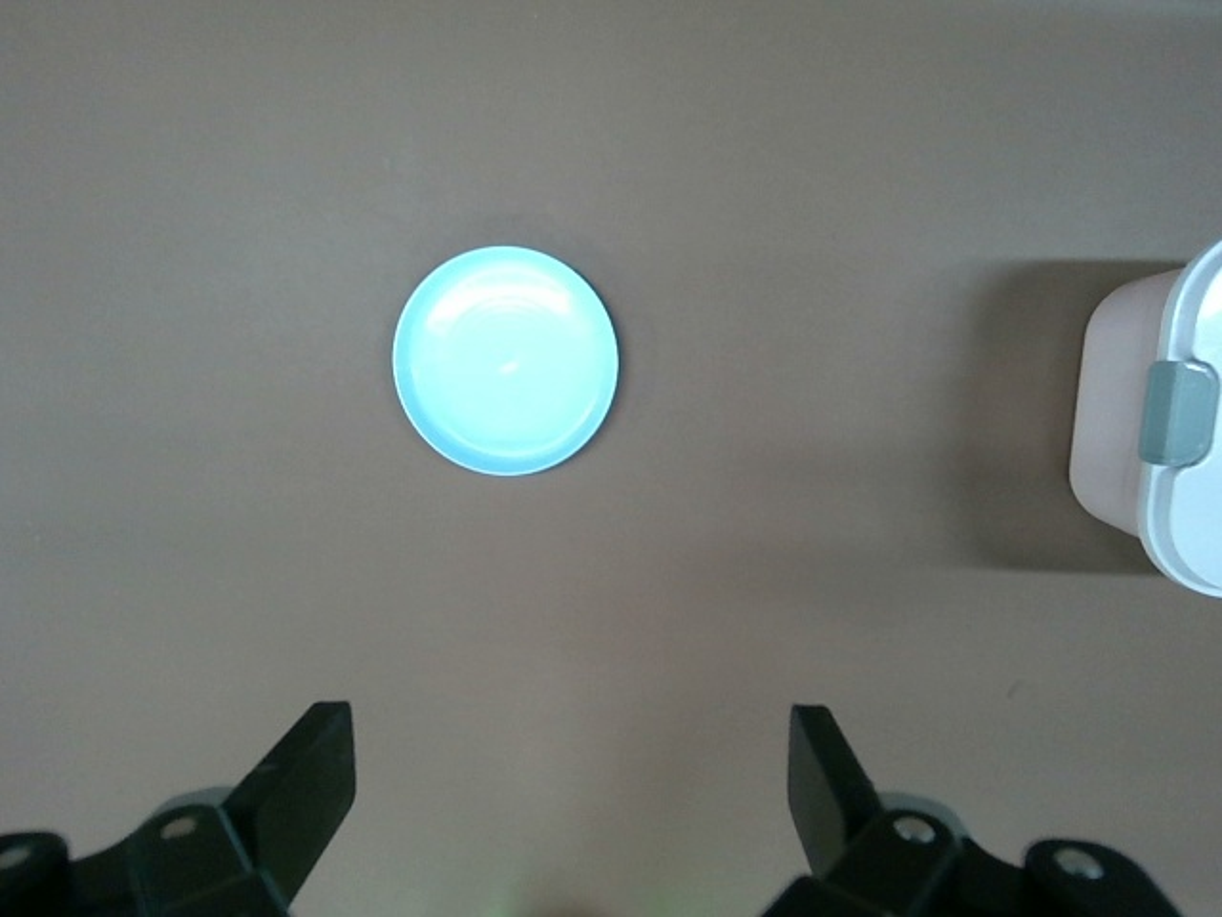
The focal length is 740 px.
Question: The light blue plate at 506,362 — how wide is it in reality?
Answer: About 187 millimeters.

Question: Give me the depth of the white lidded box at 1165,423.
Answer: About 455 millimeters.

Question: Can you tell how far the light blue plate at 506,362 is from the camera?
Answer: About 617 millimeters.

